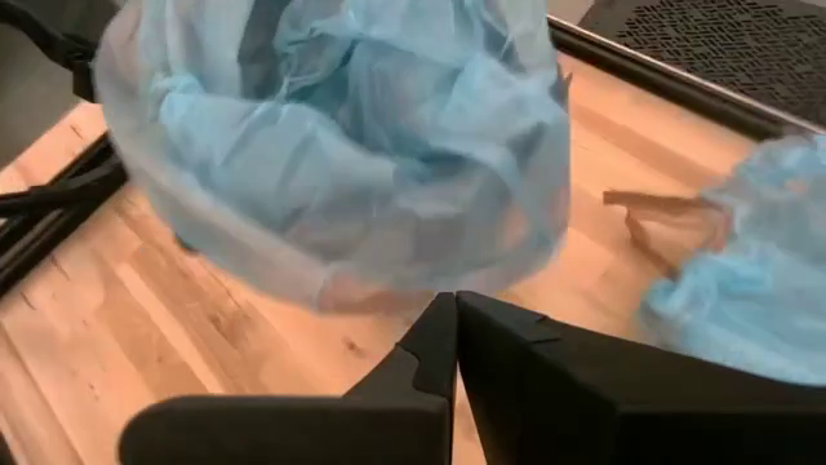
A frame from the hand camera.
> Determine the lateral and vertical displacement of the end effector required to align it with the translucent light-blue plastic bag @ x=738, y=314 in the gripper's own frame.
right: 17.1 cm, then down: 6.7 cm
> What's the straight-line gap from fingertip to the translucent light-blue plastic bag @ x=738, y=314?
21.2 cm
